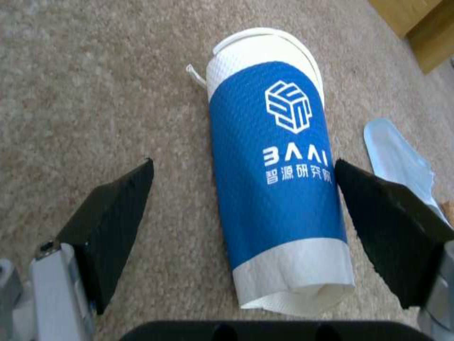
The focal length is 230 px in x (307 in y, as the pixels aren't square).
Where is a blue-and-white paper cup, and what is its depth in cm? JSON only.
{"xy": [283, 223], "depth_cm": 11.2}
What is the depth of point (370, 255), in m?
0.106
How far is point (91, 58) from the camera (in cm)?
14.2
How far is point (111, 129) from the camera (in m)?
0.134
